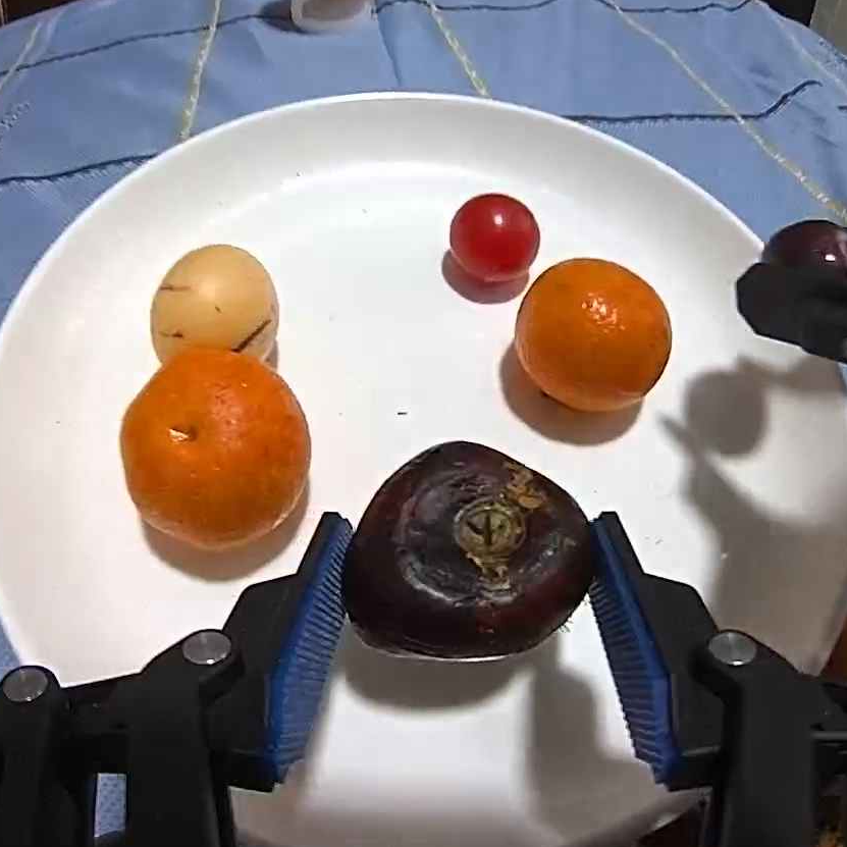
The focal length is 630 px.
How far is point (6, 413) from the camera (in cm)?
13.7
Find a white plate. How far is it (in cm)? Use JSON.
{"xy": [433, 773], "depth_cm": 12.2}
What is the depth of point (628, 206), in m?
0.230
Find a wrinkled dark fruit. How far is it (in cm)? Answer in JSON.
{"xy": [467, 561], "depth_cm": 10.5}
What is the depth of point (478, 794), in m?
0.116
